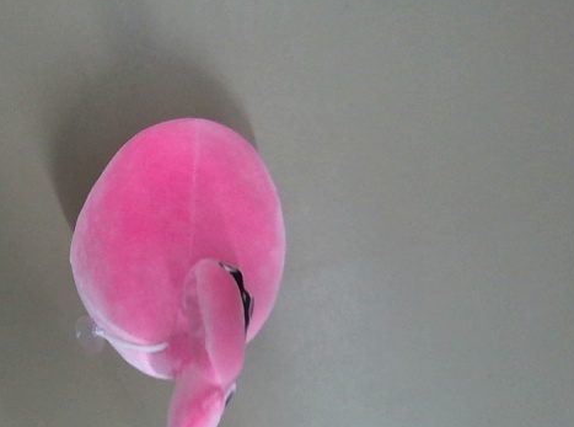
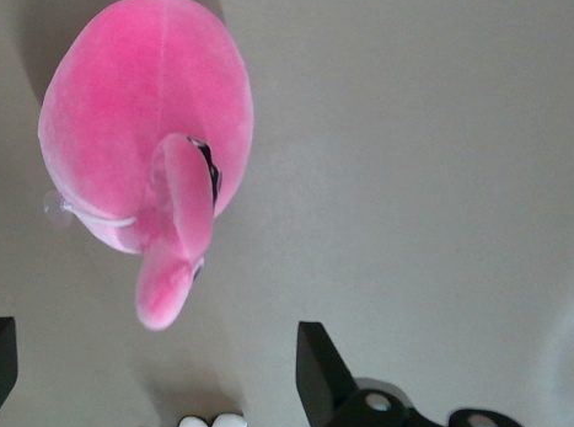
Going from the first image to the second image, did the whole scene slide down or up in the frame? up
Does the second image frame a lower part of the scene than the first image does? yes
